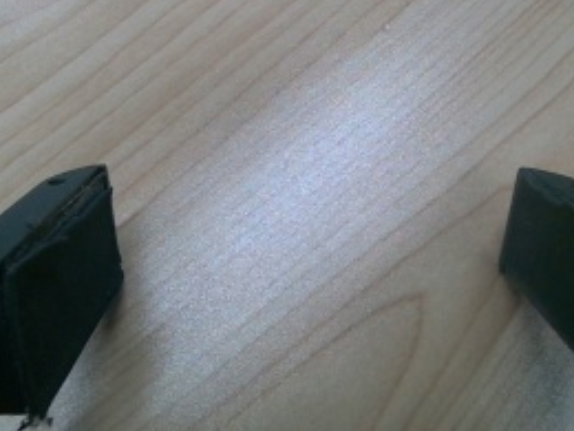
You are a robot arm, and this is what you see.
How far from the camera would you say the spot at pixel (47, 398) is?
A: 2.9 centimetres B: 7.0 centimetres C: 4.5 centimetres
=> B: 7.0 centimetres
Distance of the spot at pixel (173, 127) from the lens?
A: 7.1 centimetres B: 18.5 centimetres C: 11.5 centimetres D: 29.9 centimetres
=> C: 11.5 centimetres
How much distance separates the camera from the spot at pixel (307, 237)?
A: 15.8 centimetres B: 7.0 centimetres C: 23.8 centimetres D: 10.5 centimetres
=> D: 10.5 centimetres
distance camera the spot at pixel (45, 98)
A: 5.2 centimetres B: 11.7 centimetres C: 7.8 centimetres
=> B: 11.7 centimetres
